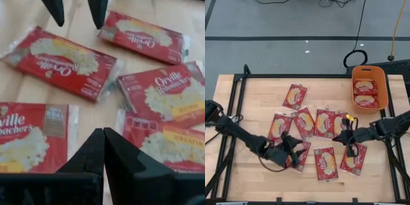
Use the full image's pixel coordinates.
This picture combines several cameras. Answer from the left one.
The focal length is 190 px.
Could you check which is nearer to the camera, the spot at (x=31, y=30) or the spot at (x=160, y=17)?
Answer:
The spot at (x=31, y=30)
Depth reading at the spot at (x=150, y=120)? (in centimetres) A rough figure will do.
Answer:
Approximately 25 cm
What's the z-distance of the spot at (x=200, y=155) from the camera? (in centimetres) A rough figure will do.
Answer:
Approximately 23 cm
What's the depth to the spot at (x=0, y=61)? (in centimetres) A rough figure will do.
Answer:
Approximately 28 cm
What depth does the camera see the spot at (x=177, y=61) at? (in centimetres) A rough figure will do.
Answer:
Approximately 35 cm
